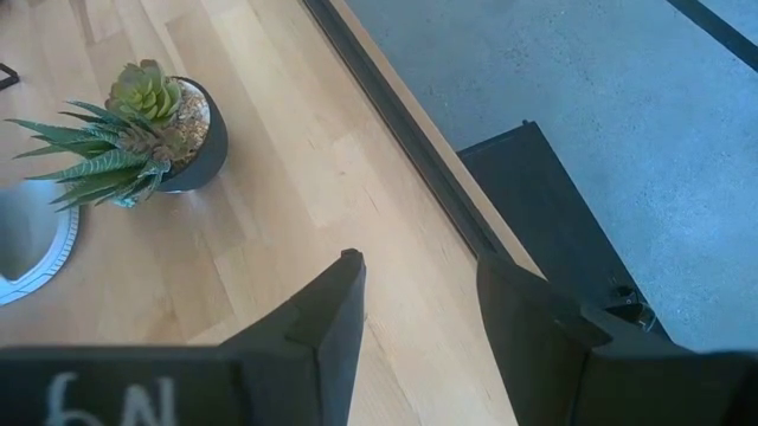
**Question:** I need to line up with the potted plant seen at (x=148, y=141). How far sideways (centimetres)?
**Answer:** 17.6 centimetres to the left

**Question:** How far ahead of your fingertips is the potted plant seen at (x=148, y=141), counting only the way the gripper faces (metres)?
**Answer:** 0.179 metres

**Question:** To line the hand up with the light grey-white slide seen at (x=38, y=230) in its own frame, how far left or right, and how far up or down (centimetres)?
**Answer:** 33.6 centimetres to the left, then 9.0 centimetres down

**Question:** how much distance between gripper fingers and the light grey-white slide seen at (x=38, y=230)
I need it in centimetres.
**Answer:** 42.2 centimetres

